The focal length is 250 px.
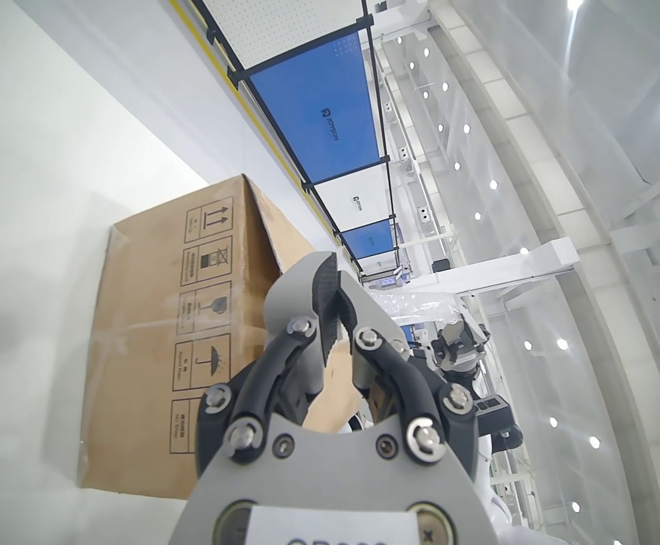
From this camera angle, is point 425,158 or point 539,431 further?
point 425,158

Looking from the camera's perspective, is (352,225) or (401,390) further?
(352,225)

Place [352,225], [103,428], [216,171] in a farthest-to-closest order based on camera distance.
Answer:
[352,225]
[216,171]
[103,428]

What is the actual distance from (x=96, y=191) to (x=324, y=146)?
2917 millimetres

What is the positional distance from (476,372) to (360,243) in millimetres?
4909

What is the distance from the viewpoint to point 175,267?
19.6 centimetres

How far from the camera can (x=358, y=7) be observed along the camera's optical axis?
5.396 ft

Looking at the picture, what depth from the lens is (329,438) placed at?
0.066m

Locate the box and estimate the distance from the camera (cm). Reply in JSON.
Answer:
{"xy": [153, 336], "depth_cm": 18.2}

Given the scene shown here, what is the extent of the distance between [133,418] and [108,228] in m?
0.190

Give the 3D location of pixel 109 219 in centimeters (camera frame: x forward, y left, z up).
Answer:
(24.5, 23.8, 5.6)

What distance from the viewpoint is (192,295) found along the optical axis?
0.599ft

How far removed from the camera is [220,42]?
1723 mm

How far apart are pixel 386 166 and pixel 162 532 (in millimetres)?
3565

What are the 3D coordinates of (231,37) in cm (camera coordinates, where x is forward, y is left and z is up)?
(169.9, 77.5, 173.0)

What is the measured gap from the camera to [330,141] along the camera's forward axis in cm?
275.4

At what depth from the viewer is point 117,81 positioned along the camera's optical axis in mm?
956

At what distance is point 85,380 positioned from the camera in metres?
0.189
